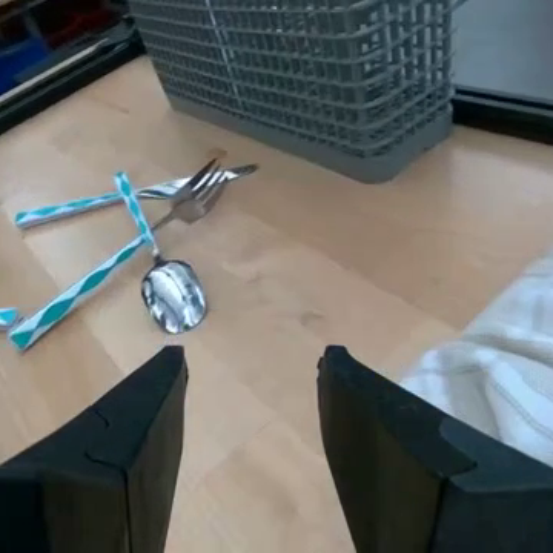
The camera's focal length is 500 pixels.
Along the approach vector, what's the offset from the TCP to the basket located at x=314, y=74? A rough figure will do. 26 centimeters from the fingertips.
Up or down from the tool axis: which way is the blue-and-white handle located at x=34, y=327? Move down.
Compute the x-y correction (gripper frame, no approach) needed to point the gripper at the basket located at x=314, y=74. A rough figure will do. It's 6 centimeters right and 7 centimeters up.
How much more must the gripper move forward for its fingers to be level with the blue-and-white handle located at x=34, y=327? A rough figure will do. 21 centimeters or so.
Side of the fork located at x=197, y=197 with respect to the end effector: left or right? Left, no doubt.
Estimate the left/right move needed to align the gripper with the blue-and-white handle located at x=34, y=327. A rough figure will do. Around 13 centimeters left.
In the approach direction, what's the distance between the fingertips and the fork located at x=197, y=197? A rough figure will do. Still 30 centimeters.
